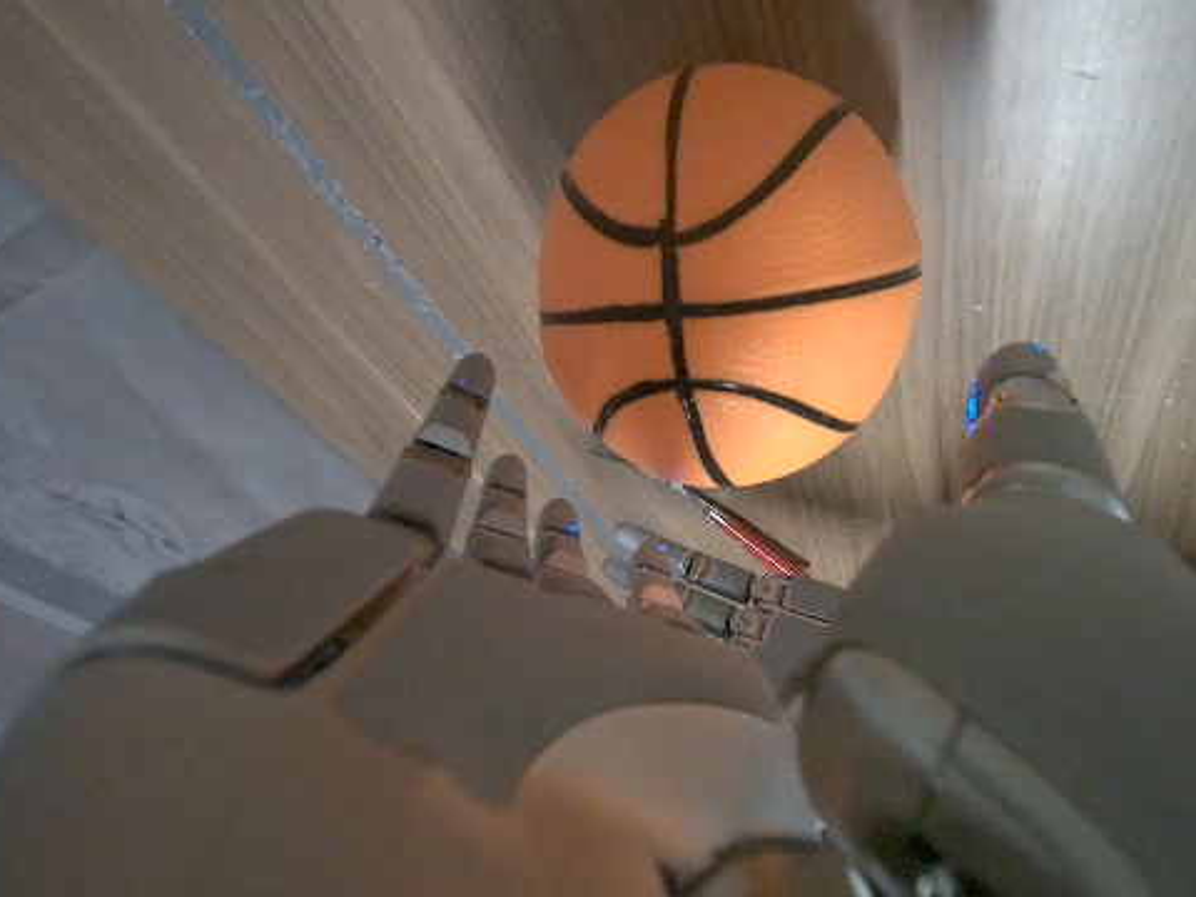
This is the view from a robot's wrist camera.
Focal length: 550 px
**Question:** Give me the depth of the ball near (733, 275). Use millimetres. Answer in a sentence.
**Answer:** Along the camera's viewing axis, the ball near (733, 275) is 122 mm out.

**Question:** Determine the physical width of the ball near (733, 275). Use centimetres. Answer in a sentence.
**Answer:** The width of the ball near (733, 275) is 9.8 cm.

